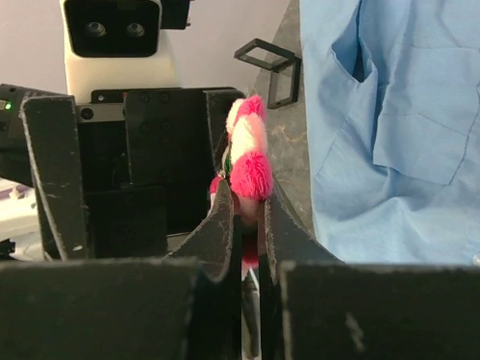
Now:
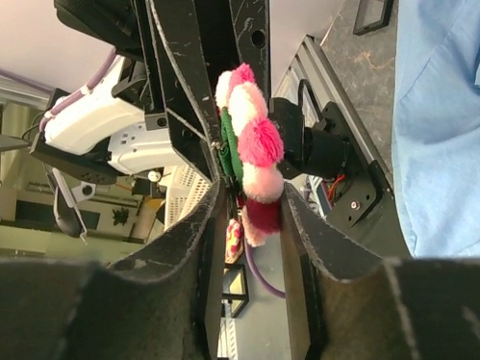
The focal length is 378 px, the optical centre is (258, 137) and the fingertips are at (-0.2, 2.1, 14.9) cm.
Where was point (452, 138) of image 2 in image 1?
[360, 214]
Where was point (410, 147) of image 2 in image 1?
[327, 224]
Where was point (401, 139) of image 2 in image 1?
[319, 215]
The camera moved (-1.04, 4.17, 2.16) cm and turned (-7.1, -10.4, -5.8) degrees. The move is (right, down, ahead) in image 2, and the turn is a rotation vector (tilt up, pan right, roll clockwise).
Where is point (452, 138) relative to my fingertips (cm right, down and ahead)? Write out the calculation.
Same point in image 1: (360, 214)
Lens distortion: small
With the camera's turn undone = (360, 214) rotated by (7.1, 10.4, 5.8) degrees = (429, 184)
Shift in y = 184 - 138 = 46 px
Pixels from centre = 184 - 137 = 47 px
Depth = (focal length * move down - pixels from centre * move ahead) / shift = (378 * 4.17 - 47 * 2.16) / 46 = (1576.26 - 101.52) / 46 = 1474.74 / 46 = 32.1 cm
Right of the camera: about 16.6 cm
Down from the camera: about 0.0 cm
Offset = (right, down, depth) - fingertips = (16.6, 0.0, 32.1) - (-0.2, 2.1, 14.9) = (16.8, -2.1, 17.2) cm
Between the fingers? no
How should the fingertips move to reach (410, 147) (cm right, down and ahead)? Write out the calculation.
Same point in image 1: (327, 224)
Lens distortion: small
With the camera's turn undone = (327, 224) rotated by (7.1, 10.4, 5.8) degrees = (391, 189)
Shift in y = 189 - 147 = 42 px
Pixels from centre = 189 - 137 = 52 px
Depth = (focal length * move down - pixels from centre * move ahead) / shift = (378 * 4.17 - 52 * 2.16) / 42 = (1576.26 - 112.32) / 42 = 1463.94 / 42 = 34.9 cm
Right of the camera = (x - centre x) * depth / focal length = (410 - 258) * 34.9 / 378 = 14.0 cm
Down from the camera = (y - centre y) * depth / focal length = (147 - 137) * 34.9 / 378 = 0.9 cm
Offset = (right, down, depth) - fingertips = (14.0, 0.9, 34.9) - (-0.2, 2.1, 14.9) = (14.2, -1.2, 20.0) cm
Between the fingers? no
